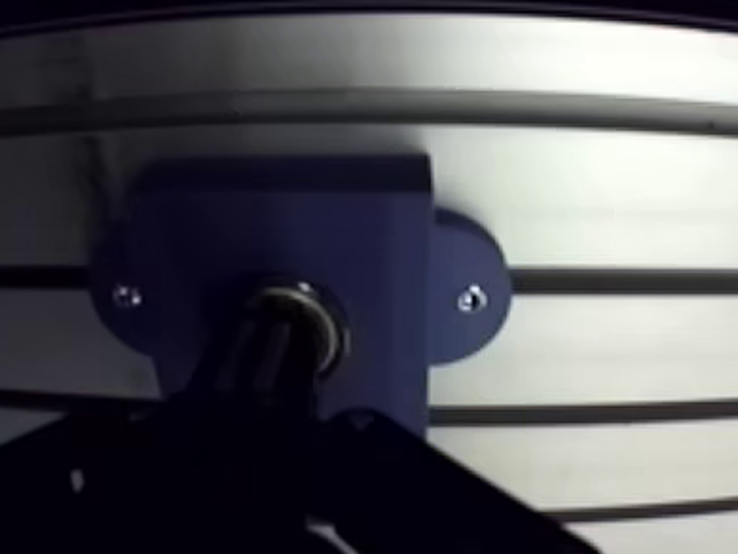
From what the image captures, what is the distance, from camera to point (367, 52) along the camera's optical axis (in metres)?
0.171

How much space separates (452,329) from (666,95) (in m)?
0.085

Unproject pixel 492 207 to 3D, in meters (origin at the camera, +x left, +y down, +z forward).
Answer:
(-0.033, -0.018, 0.191)

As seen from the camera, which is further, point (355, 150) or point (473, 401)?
point (473, 401)

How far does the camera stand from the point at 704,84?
0.556ft

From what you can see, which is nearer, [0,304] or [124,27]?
[124,27]

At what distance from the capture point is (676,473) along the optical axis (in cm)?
23.7

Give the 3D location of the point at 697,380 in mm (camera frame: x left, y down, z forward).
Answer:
(-105, 33, 216)

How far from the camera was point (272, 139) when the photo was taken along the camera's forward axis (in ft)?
0.602

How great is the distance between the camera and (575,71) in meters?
0.170

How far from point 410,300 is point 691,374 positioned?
0.337 ft

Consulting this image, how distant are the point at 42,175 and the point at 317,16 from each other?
9.1 centimetres

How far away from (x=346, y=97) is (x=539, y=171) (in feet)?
0.176

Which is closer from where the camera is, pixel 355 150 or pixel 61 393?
pixel 355 150

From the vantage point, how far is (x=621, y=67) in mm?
169

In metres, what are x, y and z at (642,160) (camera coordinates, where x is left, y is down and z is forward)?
(-0.072, -0.031, 0.181)

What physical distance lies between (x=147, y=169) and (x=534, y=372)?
0.416 feet

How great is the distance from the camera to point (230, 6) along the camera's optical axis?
17.0cm

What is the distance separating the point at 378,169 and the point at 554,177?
0.047m

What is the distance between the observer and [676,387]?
217mm

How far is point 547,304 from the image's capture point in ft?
0.671
